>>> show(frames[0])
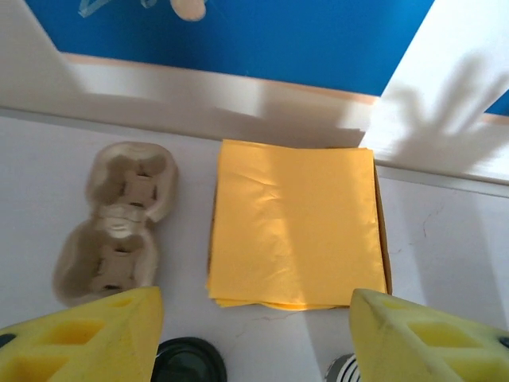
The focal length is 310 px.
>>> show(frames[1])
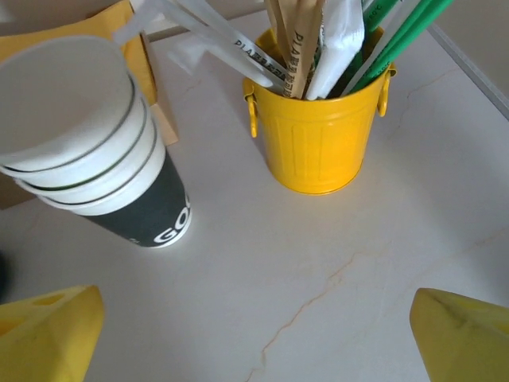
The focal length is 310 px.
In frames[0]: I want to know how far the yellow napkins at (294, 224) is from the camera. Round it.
approx. 0.39 m

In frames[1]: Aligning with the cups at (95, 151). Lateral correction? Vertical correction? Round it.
0.08 m to the left; 0.02 m up

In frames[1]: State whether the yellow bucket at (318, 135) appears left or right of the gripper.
right

